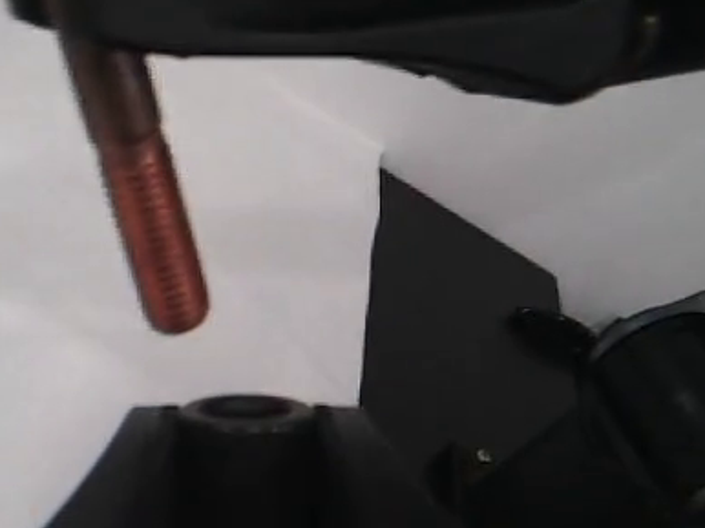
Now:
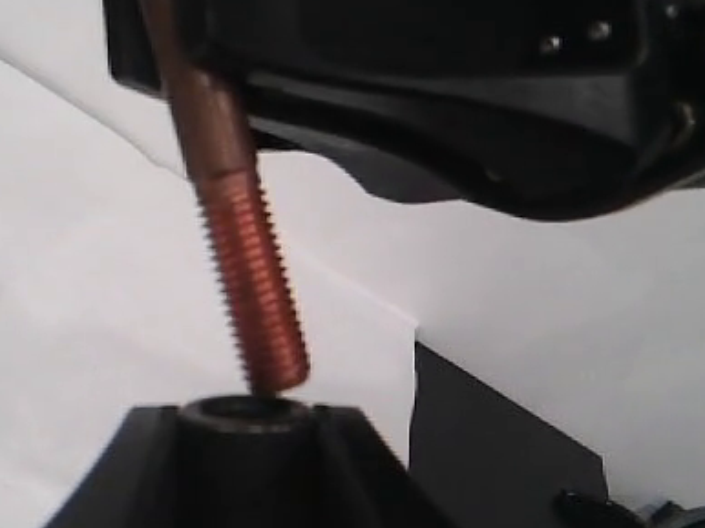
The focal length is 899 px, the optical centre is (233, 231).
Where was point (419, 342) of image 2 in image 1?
[383, 169]
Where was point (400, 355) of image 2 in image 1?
[358, 185]
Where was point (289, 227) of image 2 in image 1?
hidden
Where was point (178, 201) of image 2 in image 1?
hidden
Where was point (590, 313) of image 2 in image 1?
[549, 133]
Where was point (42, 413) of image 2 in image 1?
out of view
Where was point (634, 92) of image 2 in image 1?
moved
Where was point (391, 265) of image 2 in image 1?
[348, 94]
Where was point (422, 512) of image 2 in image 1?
on the gripper
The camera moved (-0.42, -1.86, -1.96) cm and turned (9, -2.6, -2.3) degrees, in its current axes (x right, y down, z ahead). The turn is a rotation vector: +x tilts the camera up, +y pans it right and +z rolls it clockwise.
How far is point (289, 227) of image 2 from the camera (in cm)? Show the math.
In image 1: hidden, so can't triangulate
Depth by eye ≈ 72.1 cm
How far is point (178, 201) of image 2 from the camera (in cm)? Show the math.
In image 1: hidden, so can't triangulate
Depth by eye ≈ 70.5 cm
